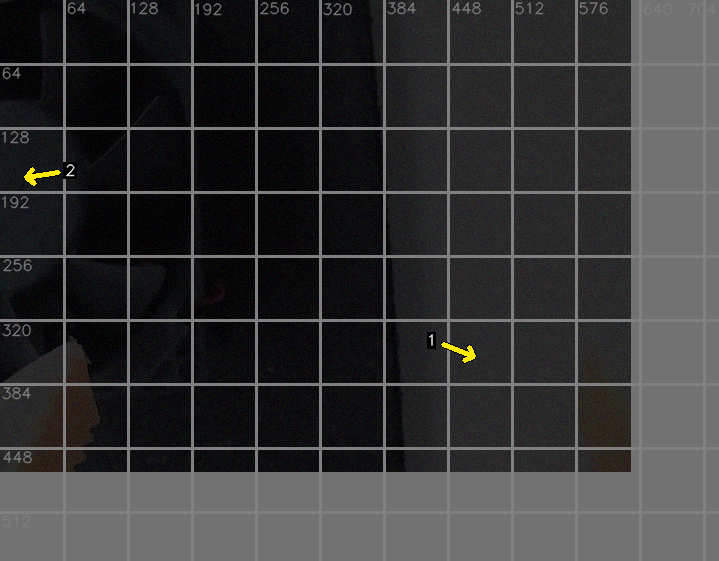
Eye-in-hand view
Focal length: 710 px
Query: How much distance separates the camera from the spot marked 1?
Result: 193 mm.
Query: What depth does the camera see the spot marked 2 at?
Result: 143 mm.
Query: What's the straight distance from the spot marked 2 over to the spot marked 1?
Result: 128 mm.
